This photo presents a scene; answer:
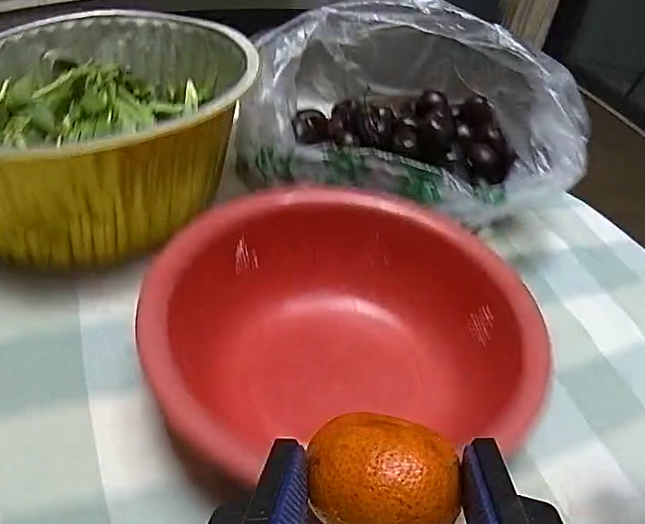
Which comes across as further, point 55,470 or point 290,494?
point 55,470

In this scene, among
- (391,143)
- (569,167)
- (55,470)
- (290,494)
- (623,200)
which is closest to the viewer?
(290,494)

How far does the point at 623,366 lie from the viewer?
0.341 m

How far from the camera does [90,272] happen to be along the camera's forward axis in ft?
1.092

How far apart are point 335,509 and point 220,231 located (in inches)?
8.10

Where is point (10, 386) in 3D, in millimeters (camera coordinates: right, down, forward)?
(-169, 61, 260)

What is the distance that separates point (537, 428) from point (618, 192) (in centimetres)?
159.9

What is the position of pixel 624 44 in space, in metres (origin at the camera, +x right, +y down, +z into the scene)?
(1.485, -1.144, 2.374)

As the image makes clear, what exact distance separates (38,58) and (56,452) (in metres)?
0.333

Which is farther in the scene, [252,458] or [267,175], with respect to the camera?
[267,175]

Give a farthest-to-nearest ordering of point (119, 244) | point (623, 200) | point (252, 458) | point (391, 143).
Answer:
point (623, 200)
point (391, 143)
point (119, 244)
point (252, 458)

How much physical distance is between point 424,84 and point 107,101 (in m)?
0.275

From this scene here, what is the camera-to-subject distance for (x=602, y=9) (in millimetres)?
2375

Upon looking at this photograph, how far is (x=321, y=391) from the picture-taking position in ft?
0.953

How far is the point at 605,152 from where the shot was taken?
1.847 metres

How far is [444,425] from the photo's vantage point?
27.8 cm

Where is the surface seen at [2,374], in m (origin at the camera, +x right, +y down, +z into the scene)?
(-0.177, 0.056, 0.264)

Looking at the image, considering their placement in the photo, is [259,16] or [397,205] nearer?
[397,205]

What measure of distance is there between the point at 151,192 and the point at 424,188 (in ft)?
0.566

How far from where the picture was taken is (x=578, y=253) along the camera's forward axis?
0.437 m

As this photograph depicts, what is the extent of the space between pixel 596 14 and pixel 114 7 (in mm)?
2240

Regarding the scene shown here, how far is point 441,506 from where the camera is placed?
0.357 ft

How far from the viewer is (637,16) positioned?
228.3 centimetres
